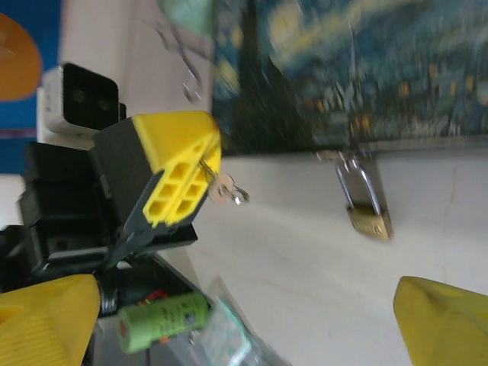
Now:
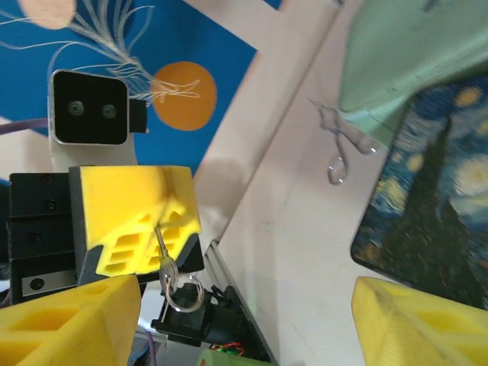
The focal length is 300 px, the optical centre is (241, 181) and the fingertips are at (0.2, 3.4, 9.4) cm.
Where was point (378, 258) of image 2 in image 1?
[230, 141]
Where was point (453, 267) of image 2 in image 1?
[286, 118]
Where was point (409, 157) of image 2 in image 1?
[230, 33]
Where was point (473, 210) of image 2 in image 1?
[288, 58]
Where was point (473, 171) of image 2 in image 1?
[279, 19]
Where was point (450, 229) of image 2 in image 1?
[276, 84]
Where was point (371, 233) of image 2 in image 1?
[220, 123]
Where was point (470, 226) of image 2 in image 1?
[290, 75]
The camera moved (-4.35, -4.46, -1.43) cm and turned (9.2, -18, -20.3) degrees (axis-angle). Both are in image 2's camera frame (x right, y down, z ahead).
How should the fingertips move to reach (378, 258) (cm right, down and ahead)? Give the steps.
Match in image 1: (230, 141)
Lens distortion: small
Without the rotation = (230, 141) rotated by (-9.2, 18, 20.3) degrees = (331, 204)
Shift in y = 204 − 258 = -54 px
Pixels from centre = 204 − 181 = 23 px
Depth = (focal length × move down − pixels from centre × move ahead) ÷ shift = (300 × (-4.46) − 23 × (-1.43)) ÷ (-54) = (-1338 − (-32.89)) ÷ (-54) = -1305.11 ÷ (-54) = 24.2 cm
Right of the camera = (x − centre x) × depth ÷ focal length = (378 − 241) × 24.2 ÷ 300 = 11.1 cm
Down from the camera = (y − centre y) × depth ÷ focal length = (258 − 181) × 24.2 ÷ 300 = 6.2 cm
Offset = (right, down, depth) − fingertips = (11.1, 6.2, 24.2) − (0.2, 3.4, 9.4) = (10.9, 2.8, 14.8) cm
Between the fingers? no
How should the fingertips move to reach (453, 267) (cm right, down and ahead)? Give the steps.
Match in image 1: (286, 118)
Lens distortion: small
Without the rotation = (286, 118) rotated by (-9.2, 18, 20.3) degrees = (400, 201)
Shift in y = 201 − 267 = -66 px
Pixels from centre = 201 − 181 = 20 px
Depth = (focal length × move down − pixels from centre × move ahead) ÷ shift = (300 × (-4.46) − 20 × (-1.43)) ÷ (-66) = (-1338 − (-28.6)) ÷ (-66) = -1309.4 ÷ (-66) = 19.8 cm
Right of the camera ≈ 14.2 cm
Down from the camera ≈ 5.7 cm
Offset = (right, down, depth) − fingertips = (14.2, 5.7, 19.8) − (0.2, 3.4, 9.4) = (14.0, 2.3, 10.4) cm
Between the fingers? no
